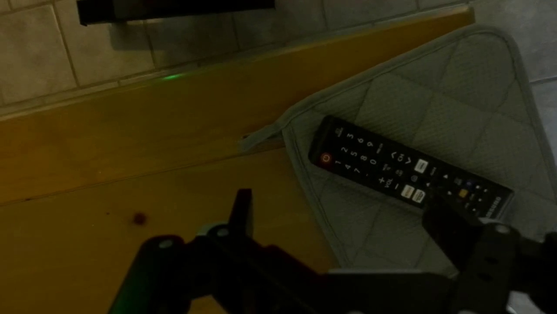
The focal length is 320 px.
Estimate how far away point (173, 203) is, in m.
0.32
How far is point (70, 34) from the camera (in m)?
1.20
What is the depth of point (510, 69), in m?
0.28
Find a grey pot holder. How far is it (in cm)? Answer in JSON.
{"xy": [469, 100], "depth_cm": 28.4}
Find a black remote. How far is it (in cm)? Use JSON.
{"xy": [392, 161], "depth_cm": 27.0}
